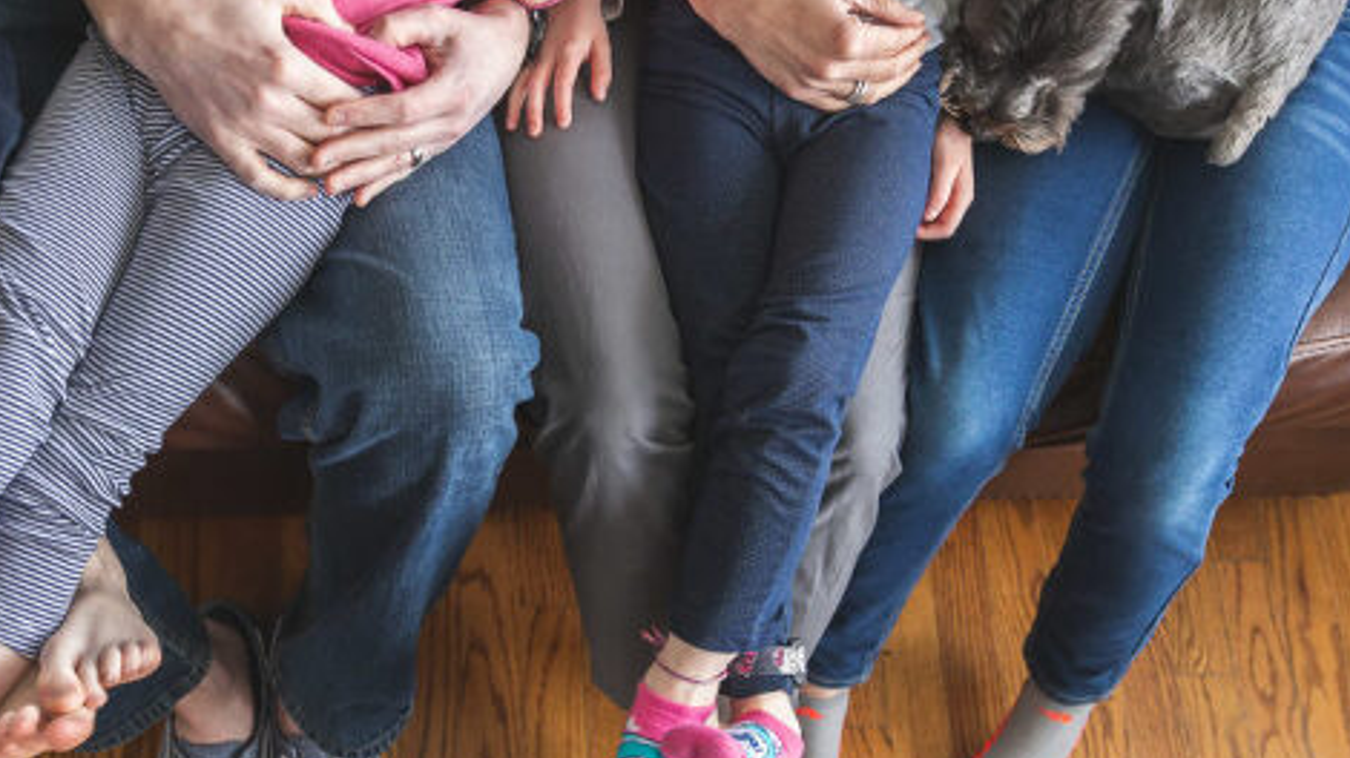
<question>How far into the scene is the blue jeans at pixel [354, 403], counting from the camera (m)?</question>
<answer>1.55 meters.</answer>
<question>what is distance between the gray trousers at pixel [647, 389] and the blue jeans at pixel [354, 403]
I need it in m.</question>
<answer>0.22 meters.</answer>
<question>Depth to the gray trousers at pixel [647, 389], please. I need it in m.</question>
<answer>1.58 meters.</answer>
